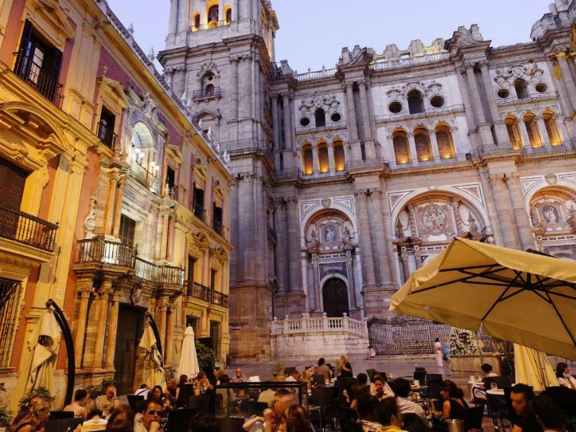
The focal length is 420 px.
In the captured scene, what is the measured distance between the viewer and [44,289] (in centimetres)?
925

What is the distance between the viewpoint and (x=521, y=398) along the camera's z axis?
4570 mm

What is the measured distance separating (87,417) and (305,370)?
19.2 feet

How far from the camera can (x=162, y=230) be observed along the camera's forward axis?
574 inches

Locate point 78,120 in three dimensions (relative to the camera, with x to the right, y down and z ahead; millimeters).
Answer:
(-5512, -2505, 10885)

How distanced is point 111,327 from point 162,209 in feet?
16.1

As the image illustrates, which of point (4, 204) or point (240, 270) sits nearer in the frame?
point (4, 204)

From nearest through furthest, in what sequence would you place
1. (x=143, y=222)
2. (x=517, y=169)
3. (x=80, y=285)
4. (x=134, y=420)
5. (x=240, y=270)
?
(x=134, y=420), (x=80, y=285), (x=143, y=222), (x=240, y=270), (x=517, y=169)

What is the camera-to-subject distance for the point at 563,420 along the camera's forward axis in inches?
138

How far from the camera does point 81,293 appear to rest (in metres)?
10.4

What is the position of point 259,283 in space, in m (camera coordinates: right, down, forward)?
(-1.69, 3.87, 24.18)

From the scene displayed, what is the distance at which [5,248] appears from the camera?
8.06 m

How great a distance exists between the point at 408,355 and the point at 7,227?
1810cm

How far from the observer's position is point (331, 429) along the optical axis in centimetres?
816

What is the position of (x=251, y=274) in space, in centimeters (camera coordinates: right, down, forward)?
(-217, 339, 2432)

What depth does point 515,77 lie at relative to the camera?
1272 inches

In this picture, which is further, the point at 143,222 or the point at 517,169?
the point at 517,169

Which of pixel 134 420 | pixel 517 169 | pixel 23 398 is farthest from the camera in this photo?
pixel 517 169

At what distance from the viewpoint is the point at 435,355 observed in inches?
771

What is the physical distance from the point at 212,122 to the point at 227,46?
610 centimetres

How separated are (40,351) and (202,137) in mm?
12945

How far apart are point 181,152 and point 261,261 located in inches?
390

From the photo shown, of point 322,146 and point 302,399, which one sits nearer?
point 302,399
